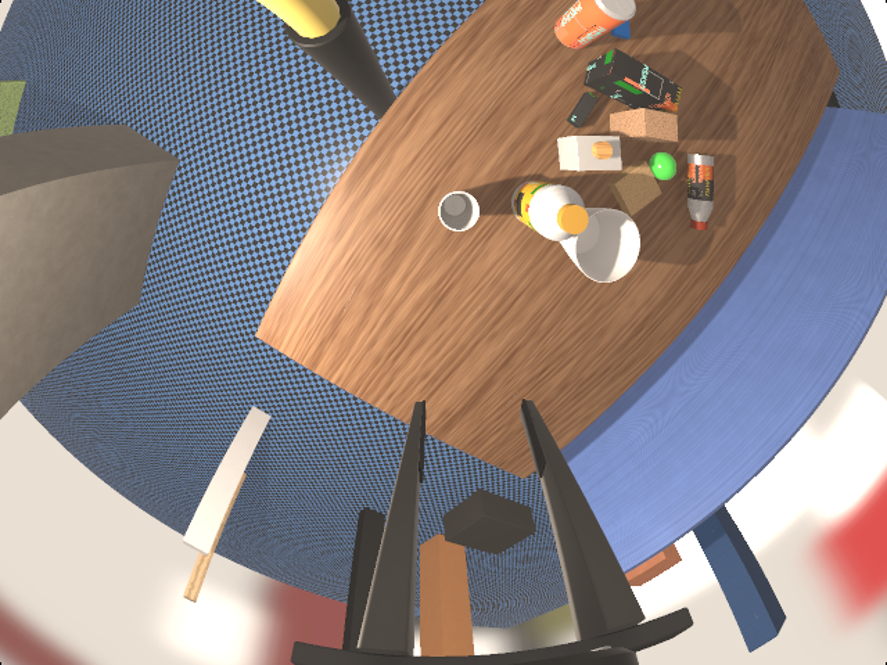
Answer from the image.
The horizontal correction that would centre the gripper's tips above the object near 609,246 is 19.6 centimeters.
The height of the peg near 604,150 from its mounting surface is 1.4 centimeters.
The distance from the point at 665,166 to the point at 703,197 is 8.9 centimeters.
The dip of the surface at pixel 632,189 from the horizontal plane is 0°.
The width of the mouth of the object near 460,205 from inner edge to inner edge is 4.3 centimeters.
